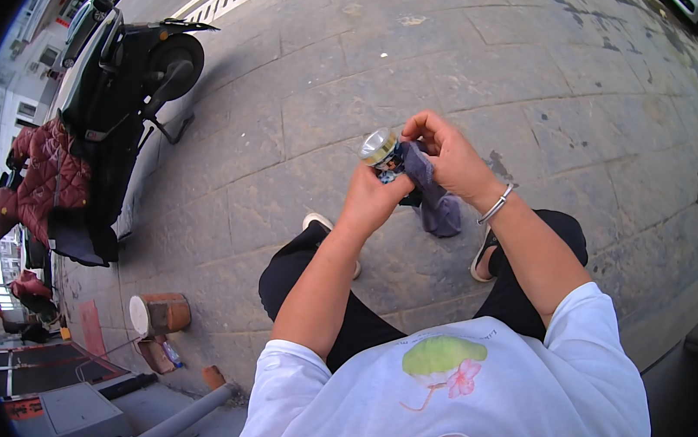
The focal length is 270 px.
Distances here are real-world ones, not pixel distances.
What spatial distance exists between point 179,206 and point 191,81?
630 millimetres

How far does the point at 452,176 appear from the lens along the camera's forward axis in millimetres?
258

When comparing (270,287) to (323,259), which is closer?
(323,259)

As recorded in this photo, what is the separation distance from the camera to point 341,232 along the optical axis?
306 mm

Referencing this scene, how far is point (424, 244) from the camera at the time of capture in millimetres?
785

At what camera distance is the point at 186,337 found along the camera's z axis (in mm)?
984

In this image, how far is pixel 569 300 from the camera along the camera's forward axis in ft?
0.741

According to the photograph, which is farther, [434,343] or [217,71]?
[217,71]

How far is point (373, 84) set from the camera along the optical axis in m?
0.919

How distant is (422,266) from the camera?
77.9 centimetres

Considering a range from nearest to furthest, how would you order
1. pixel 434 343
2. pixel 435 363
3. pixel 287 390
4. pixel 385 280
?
pixel 287 390 < pixel 435 363 < pixel 434 343 < pixel 385 280

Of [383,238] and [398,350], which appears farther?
[383,238]

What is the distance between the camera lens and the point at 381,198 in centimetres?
29.4

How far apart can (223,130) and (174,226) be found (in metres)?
0.510

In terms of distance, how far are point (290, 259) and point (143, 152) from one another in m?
1.528

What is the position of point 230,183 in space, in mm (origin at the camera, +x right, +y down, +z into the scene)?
(-489, -143, 1021)

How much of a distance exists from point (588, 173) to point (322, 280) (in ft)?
3.158

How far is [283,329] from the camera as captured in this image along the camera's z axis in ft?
1.055

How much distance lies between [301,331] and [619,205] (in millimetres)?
1086

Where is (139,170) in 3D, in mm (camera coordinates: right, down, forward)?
(-1297, -295, 1250)

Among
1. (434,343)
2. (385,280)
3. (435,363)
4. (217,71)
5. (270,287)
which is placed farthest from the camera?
(217,71)

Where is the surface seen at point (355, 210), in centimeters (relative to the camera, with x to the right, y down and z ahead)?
(0.7, -0.9, 29.5)

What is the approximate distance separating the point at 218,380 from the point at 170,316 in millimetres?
327
